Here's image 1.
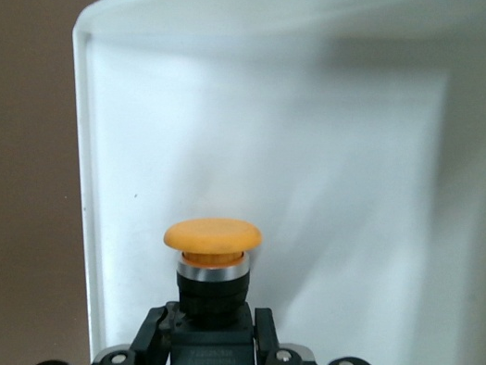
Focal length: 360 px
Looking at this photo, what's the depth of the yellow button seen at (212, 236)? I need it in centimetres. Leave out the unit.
13.6
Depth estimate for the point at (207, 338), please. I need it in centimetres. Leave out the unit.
13.2
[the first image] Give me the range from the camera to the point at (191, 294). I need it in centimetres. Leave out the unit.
13.5
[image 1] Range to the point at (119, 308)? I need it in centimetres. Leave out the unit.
16.5
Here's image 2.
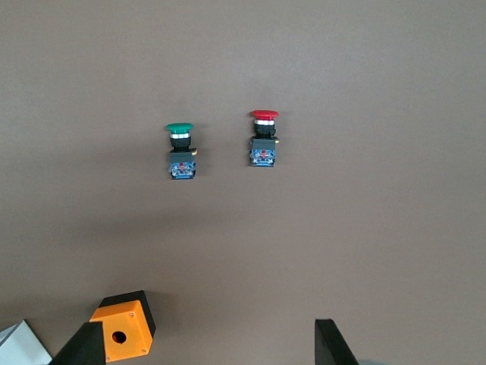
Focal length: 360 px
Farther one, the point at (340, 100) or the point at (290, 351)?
point at (290, 351)
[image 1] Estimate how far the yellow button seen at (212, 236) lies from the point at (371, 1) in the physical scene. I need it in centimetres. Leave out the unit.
11.1
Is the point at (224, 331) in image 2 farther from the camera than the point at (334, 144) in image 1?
yes
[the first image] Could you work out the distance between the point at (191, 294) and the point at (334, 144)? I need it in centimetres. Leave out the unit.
8.7
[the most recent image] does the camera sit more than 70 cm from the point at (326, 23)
no
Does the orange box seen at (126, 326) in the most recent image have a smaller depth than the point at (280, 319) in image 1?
no
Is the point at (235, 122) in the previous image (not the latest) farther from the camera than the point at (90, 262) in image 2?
no
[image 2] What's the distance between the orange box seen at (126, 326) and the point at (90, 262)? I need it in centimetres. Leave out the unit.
12.1
